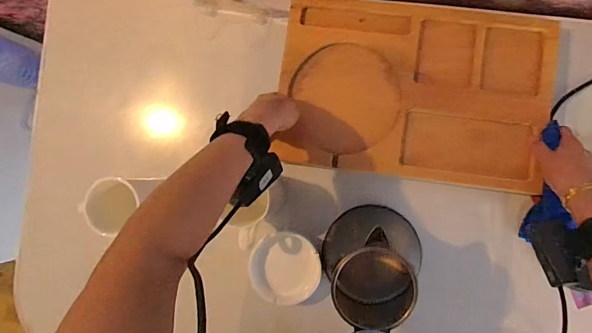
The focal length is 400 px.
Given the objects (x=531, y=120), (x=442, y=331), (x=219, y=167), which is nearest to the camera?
(x=219, y=167)

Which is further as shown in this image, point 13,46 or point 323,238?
point 13,46

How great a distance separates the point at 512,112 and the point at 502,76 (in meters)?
0.050

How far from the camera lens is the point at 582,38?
1.689 feet

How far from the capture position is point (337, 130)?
0.545 meters

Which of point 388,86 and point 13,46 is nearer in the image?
point 388,86

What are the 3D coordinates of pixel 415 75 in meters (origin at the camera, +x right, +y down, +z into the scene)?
(0.165, -0.125, 0.534)

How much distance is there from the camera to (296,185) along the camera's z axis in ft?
1.950

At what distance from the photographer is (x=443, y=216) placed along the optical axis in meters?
0.561

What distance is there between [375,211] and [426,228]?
7.6cm

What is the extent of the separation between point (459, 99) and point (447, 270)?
242mm

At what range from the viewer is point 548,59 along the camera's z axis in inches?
19.64

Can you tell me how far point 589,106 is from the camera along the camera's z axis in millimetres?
511

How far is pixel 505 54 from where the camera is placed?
51.4cm

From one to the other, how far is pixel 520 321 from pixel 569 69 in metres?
0.359

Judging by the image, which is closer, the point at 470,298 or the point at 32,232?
the point at 470,298

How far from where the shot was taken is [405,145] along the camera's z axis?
1.723 feet

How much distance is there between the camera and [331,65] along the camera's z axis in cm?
56.6

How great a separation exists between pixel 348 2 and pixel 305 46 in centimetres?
8.7

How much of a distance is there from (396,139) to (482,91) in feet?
0.434

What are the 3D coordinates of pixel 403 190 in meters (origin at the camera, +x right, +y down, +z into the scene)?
(0.157, 0.035, 0.564)

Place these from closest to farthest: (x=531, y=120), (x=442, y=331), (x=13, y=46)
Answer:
(x=531, y=120), (x=442, y=331), (x=13, y=46)

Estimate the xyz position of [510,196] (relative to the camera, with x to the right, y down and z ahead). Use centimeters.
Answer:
(30.9, 4.3, 54.9)
